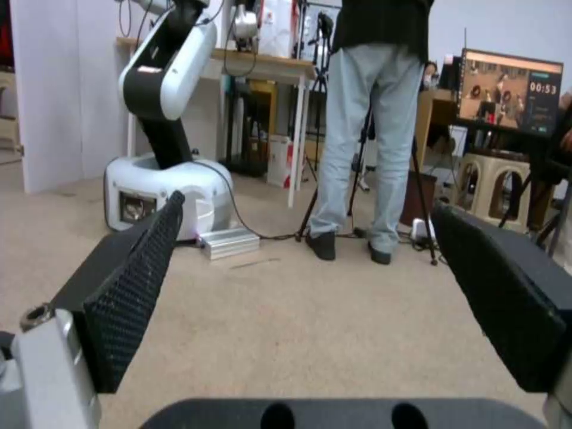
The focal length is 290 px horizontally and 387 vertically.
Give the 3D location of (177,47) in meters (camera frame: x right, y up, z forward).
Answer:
(-0.485, 0.560, 1.280)

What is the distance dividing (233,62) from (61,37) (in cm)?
94.8

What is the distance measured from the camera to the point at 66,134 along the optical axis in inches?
67.07

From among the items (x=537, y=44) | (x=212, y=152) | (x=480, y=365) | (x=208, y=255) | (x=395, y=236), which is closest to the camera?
(x=480, y=365)

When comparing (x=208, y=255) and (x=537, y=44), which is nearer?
(x=208, y=255)

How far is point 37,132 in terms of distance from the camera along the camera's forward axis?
155.8 centimetres

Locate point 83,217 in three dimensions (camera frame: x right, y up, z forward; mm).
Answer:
(-951, -9, 1350)

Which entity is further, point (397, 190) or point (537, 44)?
point (537, 44)

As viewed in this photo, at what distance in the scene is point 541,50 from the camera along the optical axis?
3.616m

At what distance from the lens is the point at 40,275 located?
912mm

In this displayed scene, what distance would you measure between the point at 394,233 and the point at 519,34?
12.671 ft

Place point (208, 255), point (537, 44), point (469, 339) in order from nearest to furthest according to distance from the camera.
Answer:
point (469, 339) < point (208, 255) < point (537, 44)

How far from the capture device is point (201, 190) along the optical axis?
118.1 centimetres

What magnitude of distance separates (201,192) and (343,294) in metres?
0.634

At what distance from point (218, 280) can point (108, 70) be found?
156.5 cm

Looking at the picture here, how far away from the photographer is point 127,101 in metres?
1.097

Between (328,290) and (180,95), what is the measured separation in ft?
2.563

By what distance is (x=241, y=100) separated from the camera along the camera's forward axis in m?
2.738

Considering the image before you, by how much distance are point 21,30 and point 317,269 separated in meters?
1.693

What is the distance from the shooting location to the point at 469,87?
5.657 feet

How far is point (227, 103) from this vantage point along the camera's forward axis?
2.651 metres

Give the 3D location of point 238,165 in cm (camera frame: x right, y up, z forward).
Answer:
(-43.1, 33.1, 259.2)
